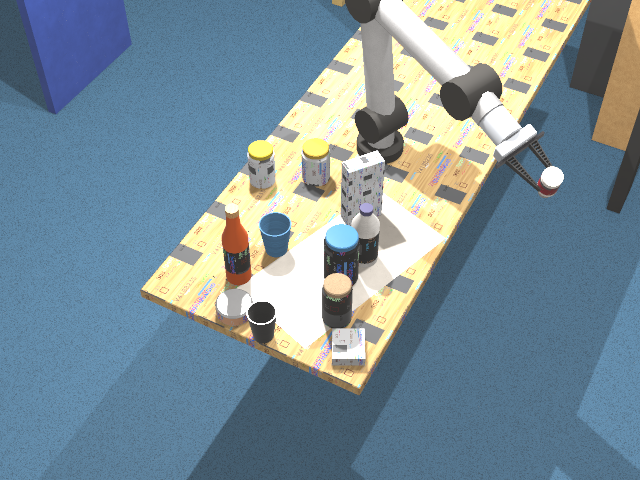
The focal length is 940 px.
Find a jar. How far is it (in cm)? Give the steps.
Location: (261, 164)
Endpoints: (259, 140), (263, 188)
Span in pixels = √((263 - 259)² + (188 - 140)²) = 48 px
Actual span ≈ 12.4 cm
Depth = focal length · actual span / span in pixels = 940 · 12.4 / 48 = 242.8 cm
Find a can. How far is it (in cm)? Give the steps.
Location: (233, 306)
Endpoints: (234, 289), (234, 325)
Span in pixels = 325 - 289 = 36 px
Actual span ≈ 8.6 cm
Depth = focal length · actual span / span in pixels = 940 · 8.6 / 36 = 224.6 cm
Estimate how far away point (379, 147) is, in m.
2.44
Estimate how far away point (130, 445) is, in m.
2.76
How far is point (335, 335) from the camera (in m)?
2.07
